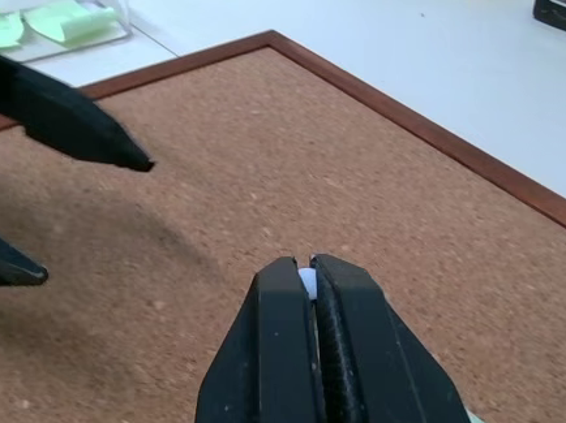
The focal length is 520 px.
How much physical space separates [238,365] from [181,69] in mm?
300

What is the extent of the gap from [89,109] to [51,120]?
0.065 ft

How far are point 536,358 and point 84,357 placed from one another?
16.8cm

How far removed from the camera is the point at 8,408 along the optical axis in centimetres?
16.4

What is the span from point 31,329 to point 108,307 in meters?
0.029

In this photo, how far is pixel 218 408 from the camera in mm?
63

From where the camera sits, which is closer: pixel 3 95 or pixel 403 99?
pixel 3 95

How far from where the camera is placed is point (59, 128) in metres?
0.190

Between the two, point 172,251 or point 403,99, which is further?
point 403,99

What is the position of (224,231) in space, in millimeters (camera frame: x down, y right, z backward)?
(9, -27, -232)

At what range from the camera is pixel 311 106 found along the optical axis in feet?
1.042

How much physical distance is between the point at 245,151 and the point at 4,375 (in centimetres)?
16.0

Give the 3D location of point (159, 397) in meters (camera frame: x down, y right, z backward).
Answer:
(0.064, -0.042, -0.171)

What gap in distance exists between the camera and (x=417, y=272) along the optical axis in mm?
222

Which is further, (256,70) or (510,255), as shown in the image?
(256,70)

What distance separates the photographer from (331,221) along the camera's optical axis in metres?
0.242

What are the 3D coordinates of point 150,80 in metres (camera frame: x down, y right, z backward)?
(-0.084, -0.085, -0.326)

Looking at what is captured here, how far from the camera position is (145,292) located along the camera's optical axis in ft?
0.667

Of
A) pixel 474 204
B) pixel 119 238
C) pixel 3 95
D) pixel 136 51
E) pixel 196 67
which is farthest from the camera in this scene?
pixel 136 51

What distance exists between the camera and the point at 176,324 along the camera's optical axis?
193mm

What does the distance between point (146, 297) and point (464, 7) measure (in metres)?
0.422

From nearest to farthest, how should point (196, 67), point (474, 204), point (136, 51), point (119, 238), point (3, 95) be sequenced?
point (3, 95) → point (119, 238) → point (474, 204) → point (196, 67) → point (136, 51)

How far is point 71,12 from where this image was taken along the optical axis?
37.9 centimetres
